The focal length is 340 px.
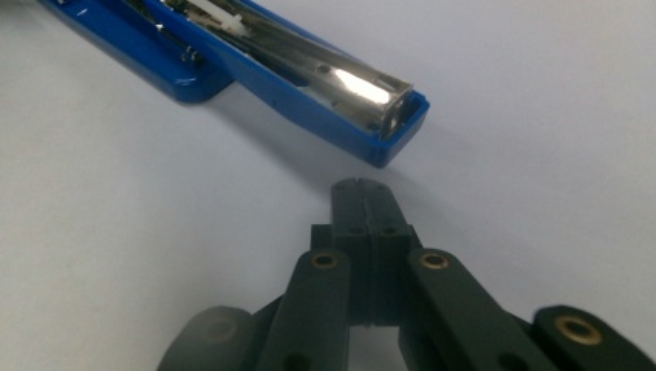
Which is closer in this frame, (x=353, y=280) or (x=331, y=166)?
(x=353, y=280)

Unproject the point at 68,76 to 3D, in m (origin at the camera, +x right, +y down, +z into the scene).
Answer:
(-0.115, -0.048, 0.148)

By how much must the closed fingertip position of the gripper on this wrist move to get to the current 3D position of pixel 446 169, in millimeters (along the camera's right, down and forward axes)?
(37, -13, 18)

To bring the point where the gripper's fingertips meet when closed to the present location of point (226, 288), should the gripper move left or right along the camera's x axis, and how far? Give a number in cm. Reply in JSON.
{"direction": "left", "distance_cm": 4.1}

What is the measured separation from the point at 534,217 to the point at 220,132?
12.4cm

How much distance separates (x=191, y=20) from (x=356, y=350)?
12.4cm

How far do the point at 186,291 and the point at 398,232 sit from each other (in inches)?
2.80

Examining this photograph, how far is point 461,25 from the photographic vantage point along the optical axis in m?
0.175

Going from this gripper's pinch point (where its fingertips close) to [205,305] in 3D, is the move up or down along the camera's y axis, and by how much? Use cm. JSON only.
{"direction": "down", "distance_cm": 3.1}

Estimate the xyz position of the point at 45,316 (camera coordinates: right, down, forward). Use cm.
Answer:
(-8.5, 4.0, 10.1)

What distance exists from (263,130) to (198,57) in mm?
39

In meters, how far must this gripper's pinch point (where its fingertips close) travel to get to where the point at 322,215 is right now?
0.013

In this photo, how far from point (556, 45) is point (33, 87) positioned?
9.68 inches

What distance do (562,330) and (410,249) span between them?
3.0 cm

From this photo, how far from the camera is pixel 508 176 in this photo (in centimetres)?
13.0

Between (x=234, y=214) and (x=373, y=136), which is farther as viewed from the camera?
(x=234, y=214)

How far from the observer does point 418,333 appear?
0.065 m

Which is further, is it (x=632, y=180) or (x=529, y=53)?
(x=529, y=53)

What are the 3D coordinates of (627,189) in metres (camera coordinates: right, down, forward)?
(0.116, 0.002, 0.129)

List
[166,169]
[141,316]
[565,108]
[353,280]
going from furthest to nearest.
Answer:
1. [565,108]
2. [166,169]
3. [141,316]
4. [353,280]

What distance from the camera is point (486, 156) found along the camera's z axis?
0.134m

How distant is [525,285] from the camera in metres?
0.109

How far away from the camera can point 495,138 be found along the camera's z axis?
13.9cm

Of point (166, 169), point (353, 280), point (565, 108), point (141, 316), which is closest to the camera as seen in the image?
point (353, 280)

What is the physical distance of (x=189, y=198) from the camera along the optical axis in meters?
0.121

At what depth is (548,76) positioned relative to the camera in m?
0.158

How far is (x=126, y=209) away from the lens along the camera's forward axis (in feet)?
0.387
